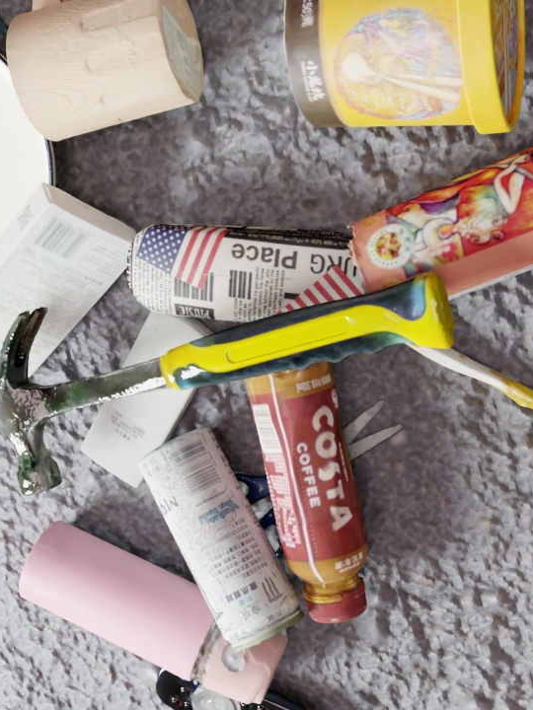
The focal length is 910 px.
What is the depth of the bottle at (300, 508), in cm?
60.5
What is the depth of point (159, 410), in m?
0.655
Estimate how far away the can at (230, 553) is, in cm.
62.6
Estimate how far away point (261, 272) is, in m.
0.584
